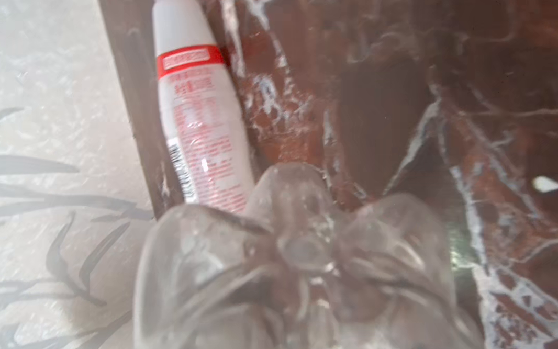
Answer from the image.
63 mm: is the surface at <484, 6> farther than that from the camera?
yep
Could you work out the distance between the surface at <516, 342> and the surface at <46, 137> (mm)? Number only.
586
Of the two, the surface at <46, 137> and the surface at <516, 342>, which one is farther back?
surface at <46, 137>
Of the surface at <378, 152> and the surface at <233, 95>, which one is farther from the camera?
surface at <233, 95>
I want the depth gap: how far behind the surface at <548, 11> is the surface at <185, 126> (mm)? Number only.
130
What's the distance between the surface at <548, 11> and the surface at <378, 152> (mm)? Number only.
87
